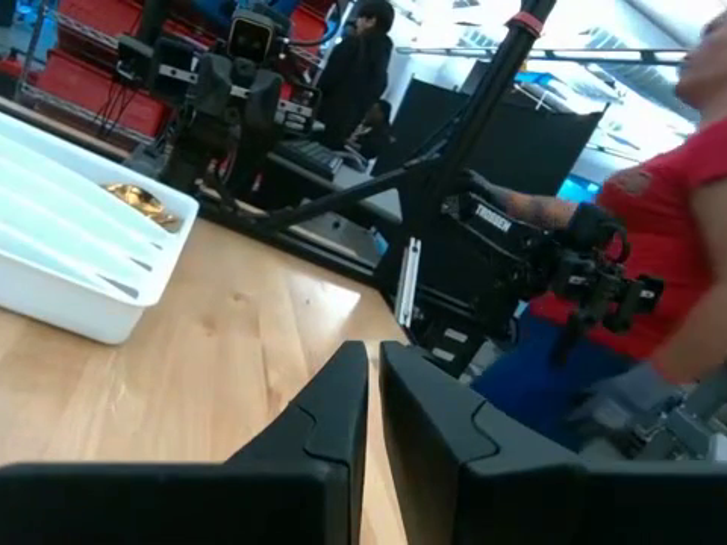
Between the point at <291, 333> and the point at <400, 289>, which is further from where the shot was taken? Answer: The point at <400, 289>, I'd say.
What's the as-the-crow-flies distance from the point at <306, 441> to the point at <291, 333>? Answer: My estimate is 478 mm.
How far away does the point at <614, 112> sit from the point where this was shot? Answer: 4455 mm or so.
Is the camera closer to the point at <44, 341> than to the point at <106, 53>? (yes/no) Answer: Yes.
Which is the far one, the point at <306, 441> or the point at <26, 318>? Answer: It would be the point at <26, 318>.
